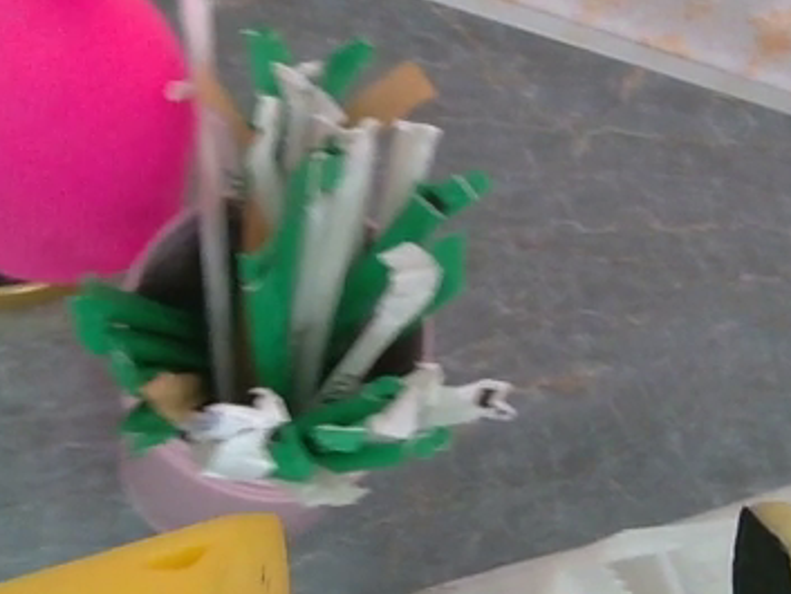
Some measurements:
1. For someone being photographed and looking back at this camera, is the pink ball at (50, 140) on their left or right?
right
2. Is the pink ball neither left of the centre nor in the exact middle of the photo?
no
